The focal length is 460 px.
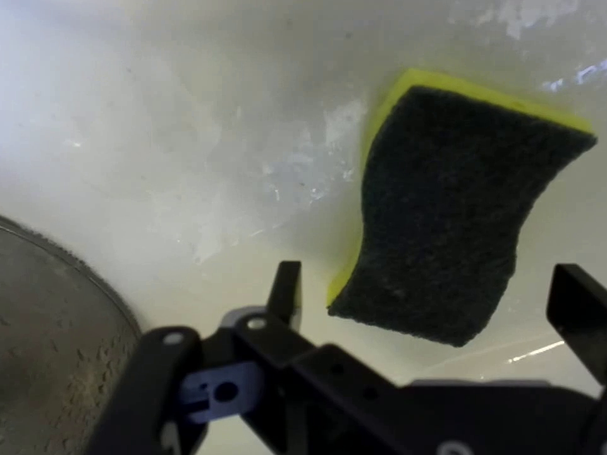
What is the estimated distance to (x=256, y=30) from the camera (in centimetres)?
16.0

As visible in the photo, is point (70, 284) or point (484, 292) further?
point (70, 284)

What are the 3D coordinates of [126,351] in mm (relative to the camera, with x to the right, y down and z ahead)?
(-89, 63, 241)

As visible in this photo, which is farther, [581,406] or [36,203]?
[36,203]

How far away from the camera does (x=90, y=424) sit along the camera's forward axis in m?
0.205

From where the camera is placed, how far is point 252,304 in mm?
239

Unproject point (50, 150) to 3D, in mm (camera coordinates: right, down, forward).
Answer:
(-101, -31, 194)

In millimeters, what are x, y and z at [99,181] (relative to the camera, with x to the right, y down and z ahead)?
(-85, -19, 201)

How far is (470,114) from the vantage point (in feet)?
0.504

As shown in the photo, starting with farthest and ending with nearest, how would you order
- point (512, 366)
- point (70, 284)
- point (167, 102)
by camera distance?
point (512, 366) > point (70, 284) > point (167, 102)

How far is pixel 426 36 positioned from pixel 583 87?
0.062 metres

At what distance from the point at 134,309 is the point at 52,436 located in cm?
7.1

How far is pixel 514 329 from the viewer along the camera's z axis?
0.238m

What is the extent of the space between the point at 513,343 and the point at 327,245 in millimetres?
120

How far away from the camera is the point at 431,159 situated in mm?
165

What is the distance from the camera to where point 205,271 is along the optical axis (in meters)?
0.228

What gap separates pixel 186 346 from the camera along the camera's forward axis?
0.348 feet

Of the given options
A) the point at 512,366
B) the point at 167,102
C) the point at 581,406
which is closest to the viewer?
the point at 581,406

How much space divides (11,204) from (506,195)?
0.680ft

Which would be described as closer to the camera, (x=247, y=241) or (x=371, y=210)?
(x=371, y=210)

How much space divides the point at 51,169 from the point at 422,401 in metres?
0.179

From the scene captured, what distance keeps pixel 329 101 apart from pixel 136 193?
92 millimetres

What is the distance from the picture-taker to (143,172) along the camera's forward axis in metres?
0.197
